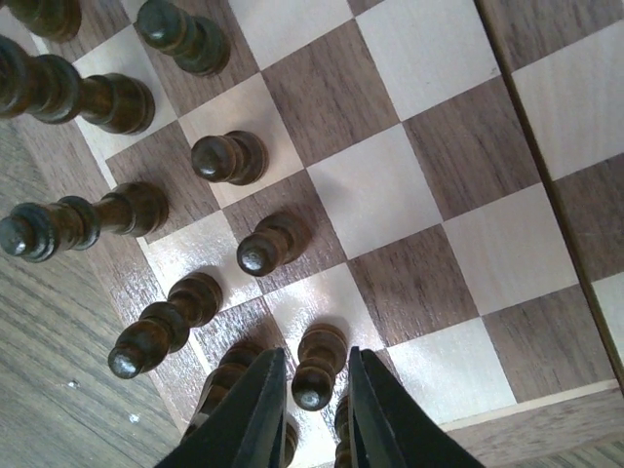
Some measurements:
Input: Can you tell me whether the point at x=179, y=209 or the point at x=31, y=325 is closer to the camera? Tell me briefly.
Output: The point at x=179, y=209 is nearer the lens.
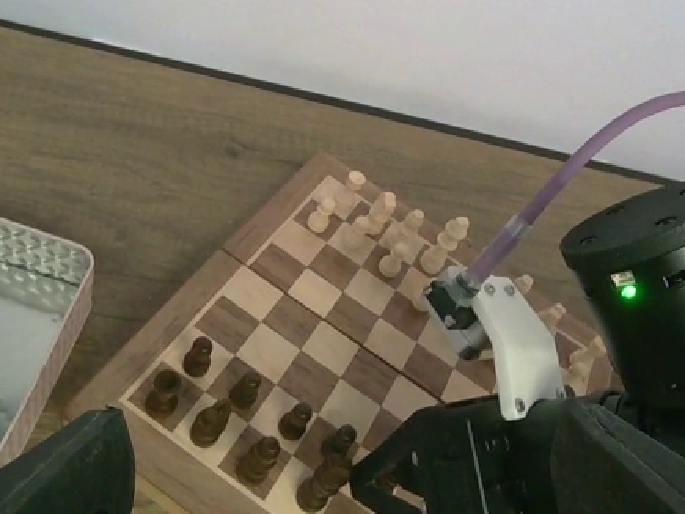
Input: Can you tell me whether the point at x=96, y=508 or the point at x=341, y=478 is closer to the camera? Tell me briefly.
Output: The point at x=96, y=508 is nearer the lens.
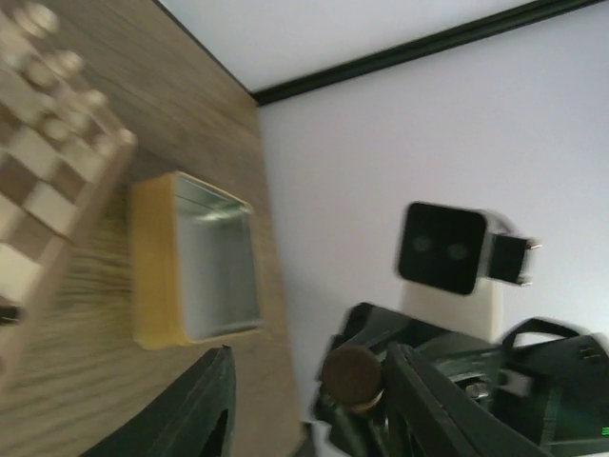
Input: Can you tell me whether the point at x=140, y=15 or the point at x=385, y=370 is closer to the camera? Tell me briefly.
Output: The point at x=385, y=370 is nearer the lens.
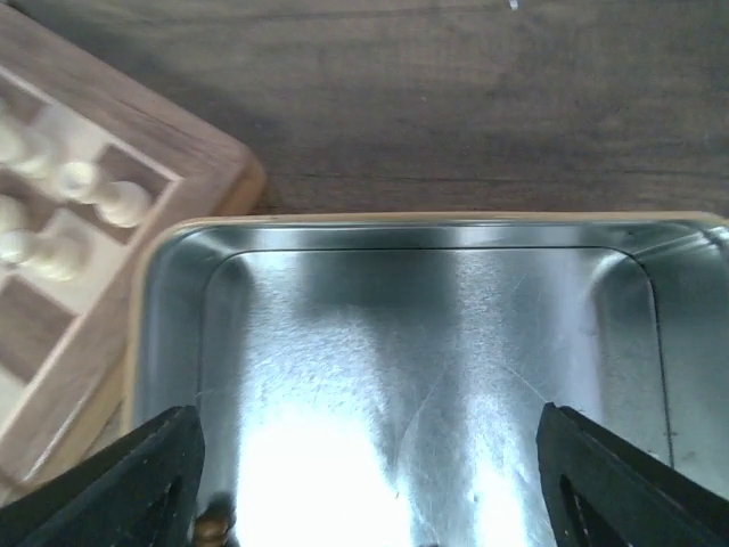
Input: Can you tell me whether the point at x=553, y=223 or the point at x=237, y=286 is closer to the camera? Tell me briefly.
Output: The point at x=553, y=223 is nearer the lens.
